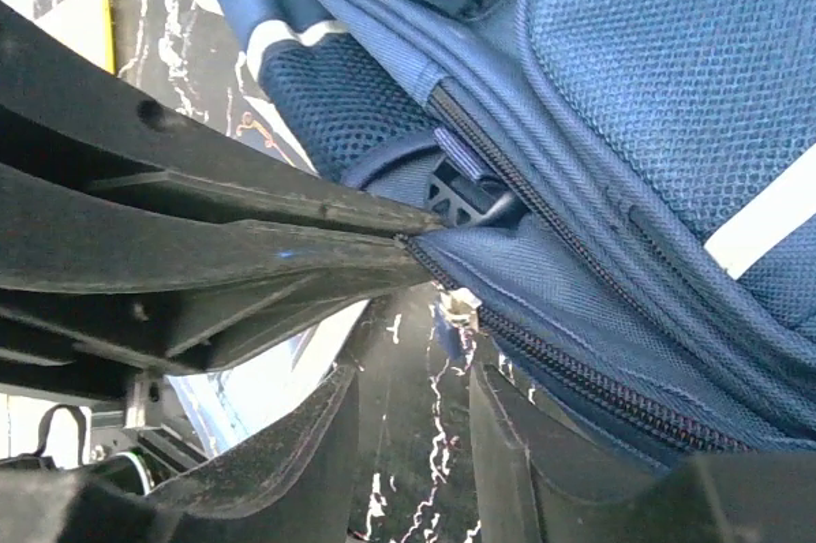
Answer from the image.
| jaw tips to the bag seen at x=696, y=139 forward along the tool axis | 2.4 cm |
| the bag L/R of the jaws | Right |
